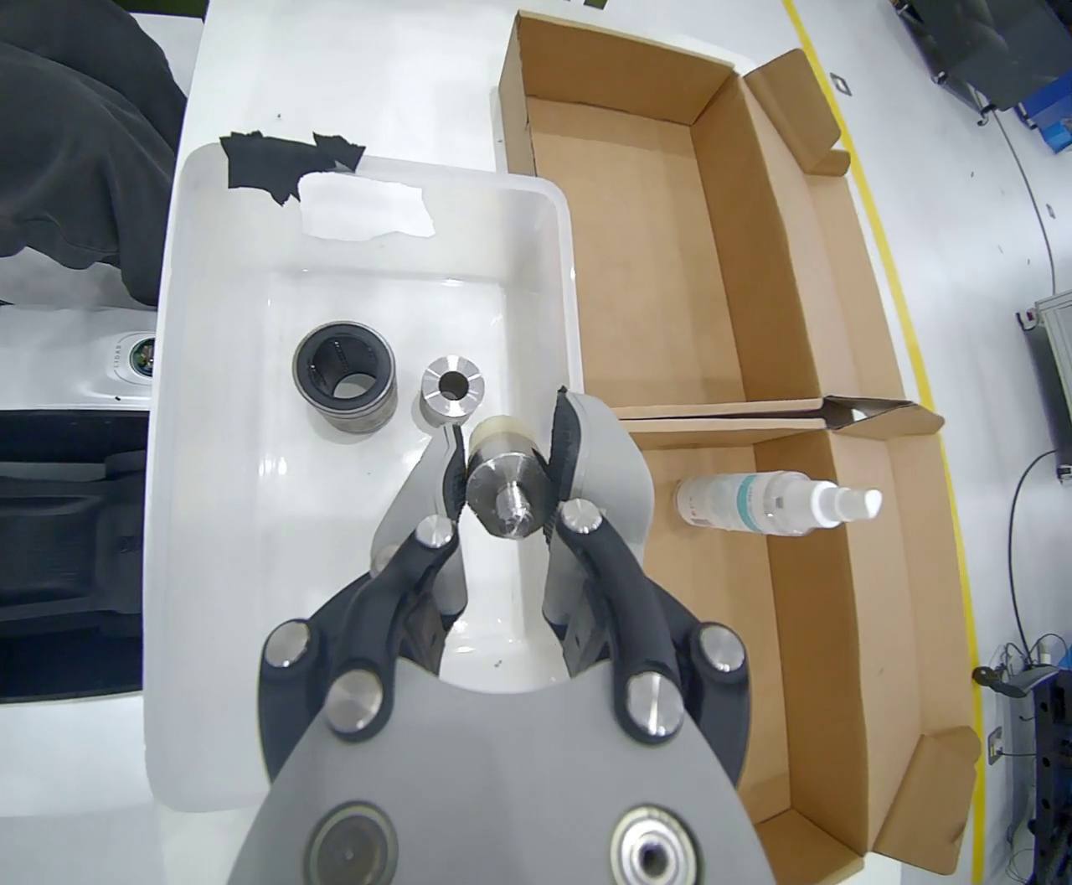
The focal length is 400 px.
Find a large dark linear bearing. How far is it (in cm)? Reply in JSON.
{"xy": [340, 358], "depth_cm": 24.1}
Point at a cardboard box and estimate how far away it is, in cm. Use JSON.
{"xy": [734, 333], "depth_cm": 36.9}
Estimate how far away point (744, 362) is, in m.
0.36
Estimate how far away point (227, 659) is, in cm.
21.3
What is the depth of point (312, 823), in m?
0.04
